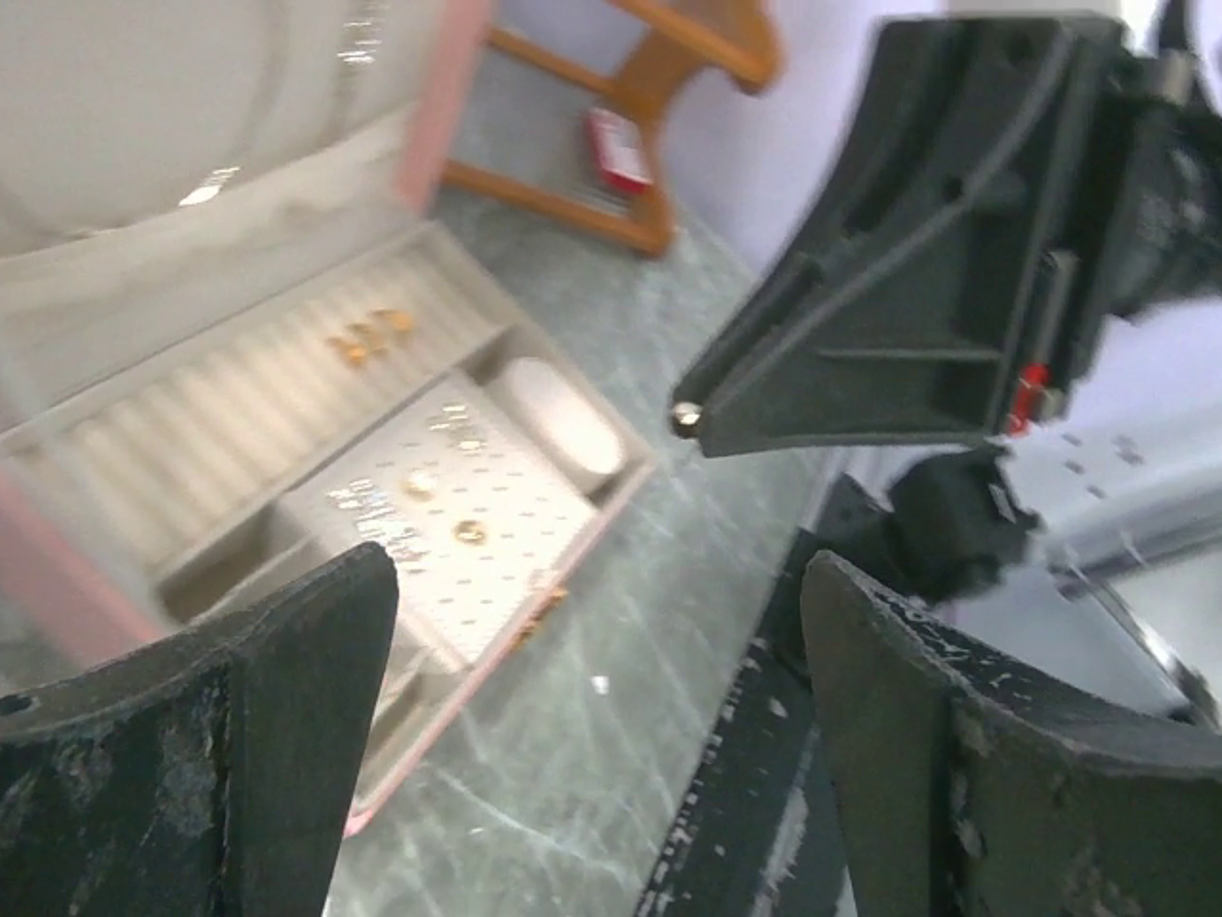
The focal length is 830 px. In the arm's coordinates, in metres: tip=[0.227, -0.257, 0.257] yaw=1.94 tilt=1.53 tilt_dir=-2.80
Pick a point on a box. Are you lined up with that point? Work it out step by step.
Box: at (230, 381)
Going straight down, the gripper lands at: (245, 822)
Error right in the picture ≈ -0.062 m
Error up in the picture ≈ 0.142 m
Picture right, in the arm's axes = (cos(yaw), sin(yaw)) = (cos(1.94), sin(1.94)) = (-0.361, 0.933)
Picture up, in the arm's axes = (-sin(yaw), cos(yaw)) = (-0.933, -0.361)
Move = error right × picture right + error up × picture up = -0.062 × (-0.361, 0.933) + 0.142 × (-0.933, -0.361) = (-0.110, -0.109) m
Goal = tip + move = (0.227, -0.257) + (-0.110, -0.109) = (0.117, -0.366) m
Distance to move = √((-0.110)² + (-0.109)²) = 0.155 m
Lined up (within 0.02 m)? 0.155 ≥ 0.02, so no
